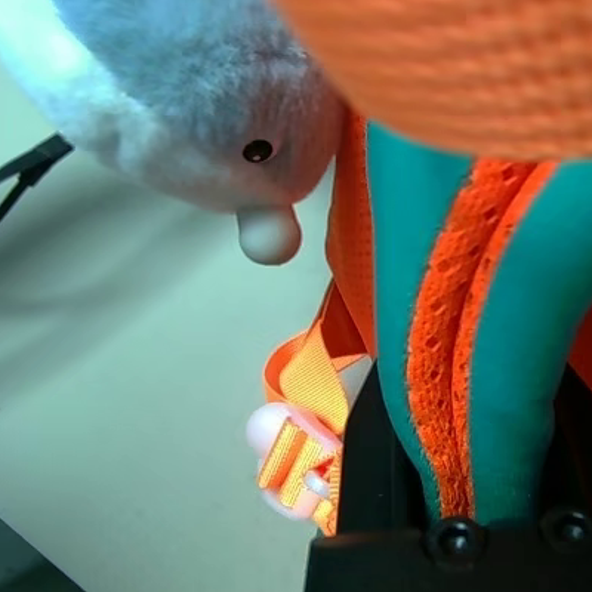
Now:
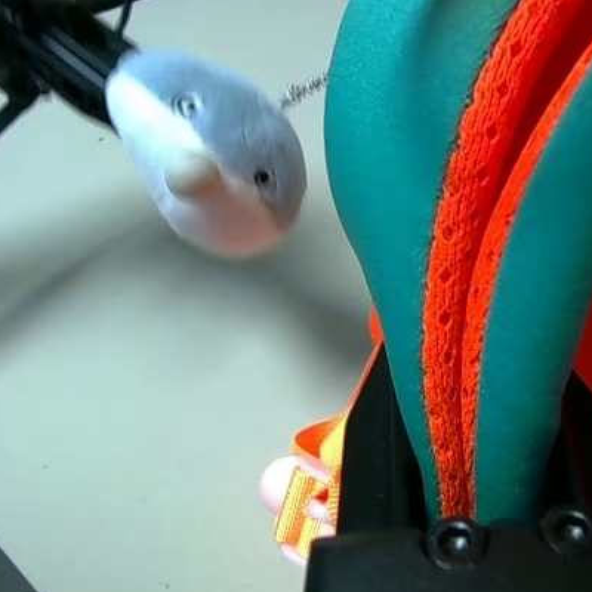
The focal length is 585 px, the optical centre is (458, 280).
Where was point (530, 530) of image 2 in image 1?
on the gripper
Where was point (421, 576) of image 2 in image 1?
on the gripper
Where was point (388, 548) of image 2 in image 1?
on the gripper
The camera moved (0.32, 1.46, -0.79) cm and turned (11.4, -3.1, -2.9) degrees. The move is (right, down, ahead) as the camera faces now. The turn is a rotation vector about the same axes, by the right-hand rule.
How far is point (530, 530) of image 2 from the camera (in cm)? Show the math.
Match in image 1: it moves with the camera, so can't triangulate
Depth by eye ≈ 7.1 cm
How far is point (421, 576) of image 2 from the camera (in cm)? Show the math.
Match in image 1: it moves with the camera, so can't triangulate
Depth by eye ≈ 6.7 cm
